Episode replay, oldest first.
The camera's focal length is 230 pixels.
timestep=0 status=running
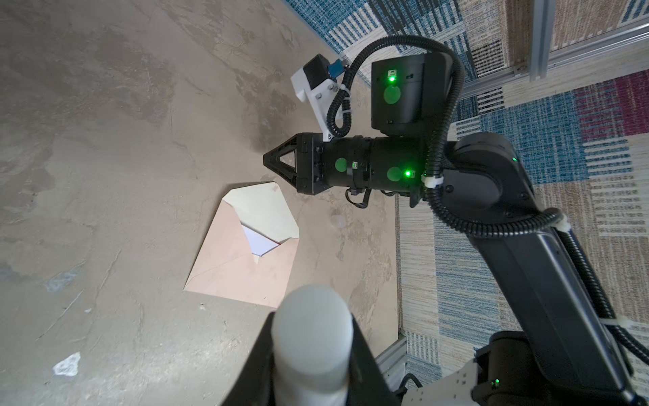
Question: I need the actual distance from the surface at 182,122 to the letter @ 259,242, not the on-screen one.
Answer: ~7.3 inches

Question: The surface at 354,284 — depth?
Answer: ~21.4 inches

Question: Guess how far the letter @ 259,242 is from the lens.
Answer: ~14.0 inches

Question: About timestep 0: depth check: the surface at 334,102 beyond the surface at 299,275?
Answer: no

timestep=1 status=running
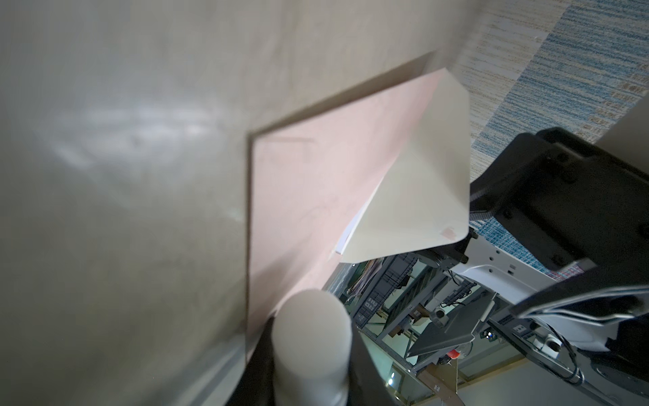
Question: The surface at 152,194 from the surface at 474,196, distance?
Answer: ~6.8 inches

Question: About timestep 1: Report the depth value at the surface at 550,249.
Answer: ~6.3 inches

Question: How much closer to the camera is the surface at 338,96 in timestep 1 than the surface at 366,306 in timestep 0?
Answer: 20.8 inches

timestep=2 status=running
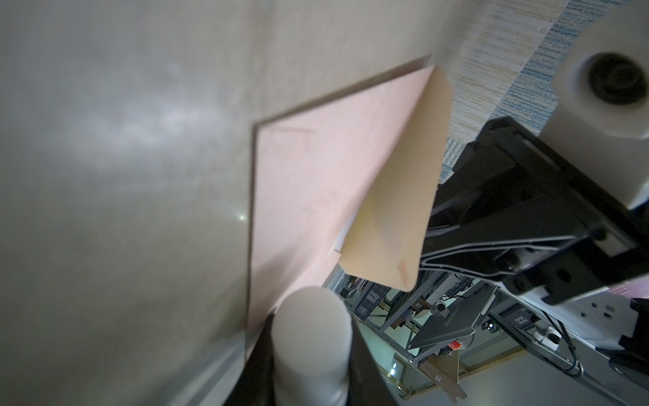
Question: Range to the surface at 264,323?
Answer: ~3.5 inches

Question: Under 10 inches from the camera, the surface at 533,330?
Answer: no

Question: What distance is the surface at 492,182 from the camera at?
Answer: ~5.5 inches

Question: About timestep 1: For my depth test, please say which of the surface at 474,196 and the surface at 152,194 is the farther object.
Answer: the surface at 474,196

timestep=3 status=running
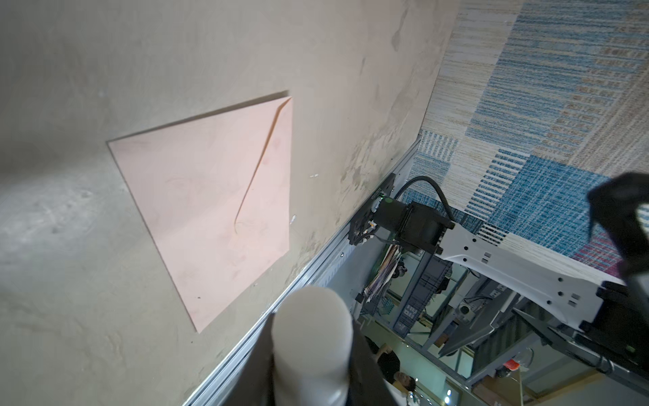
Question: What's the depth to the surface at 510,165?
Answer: ~22.6 inches

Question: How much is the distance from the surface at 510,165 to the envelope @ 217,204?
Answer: ~27.9 inches

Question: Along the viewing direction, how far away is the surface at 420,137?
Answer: ~26.1 inches

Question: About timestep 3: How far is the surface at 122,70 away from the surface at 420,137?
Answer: ~27.8 inches

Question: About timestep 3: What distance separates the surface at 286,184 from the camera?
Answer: ~8.1 inches

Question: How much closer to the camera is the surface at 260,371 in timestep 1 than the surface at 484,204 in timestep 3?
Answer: 23.2 inches

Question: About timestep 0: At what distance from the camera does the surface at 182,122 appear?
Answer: ~11.3 inches

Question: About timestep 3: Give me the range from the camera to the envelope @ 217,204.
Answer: ~5.9 inches

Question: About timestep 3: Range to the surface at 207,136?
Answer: ~5.0 inches

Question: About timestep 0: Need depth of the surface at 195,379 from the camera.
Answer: ~10.8 inches

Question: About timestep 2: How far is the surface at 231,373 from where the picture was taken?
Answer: ~4.0 inches

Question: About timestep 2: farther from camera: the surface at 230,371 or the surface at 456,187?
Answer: the surface at 456,187

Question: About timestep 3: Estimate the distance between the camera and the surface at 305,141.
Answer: ~8.1 inches

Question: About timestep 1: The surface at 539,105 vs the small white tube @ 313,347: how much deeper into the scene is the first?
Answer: ~17.1 inches

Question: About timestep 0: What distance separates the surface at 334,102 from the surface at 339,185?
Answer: ~3.5 inches

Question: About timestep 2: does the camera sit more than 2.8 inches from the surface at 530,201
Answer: yes

